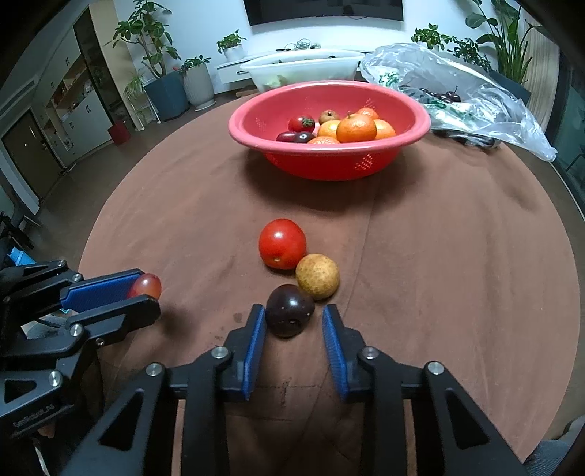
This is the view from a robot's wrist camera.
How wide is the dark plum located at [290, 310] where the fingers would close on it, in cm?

2.6 centimetres

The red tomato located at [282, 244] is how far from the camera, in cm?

13.4 centimetres

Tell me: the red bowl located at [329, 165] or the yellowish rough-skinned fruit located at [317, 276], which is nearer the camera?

the yellowish rough-skinned fruit

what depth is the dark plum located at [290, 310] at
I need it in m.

0.114 metres

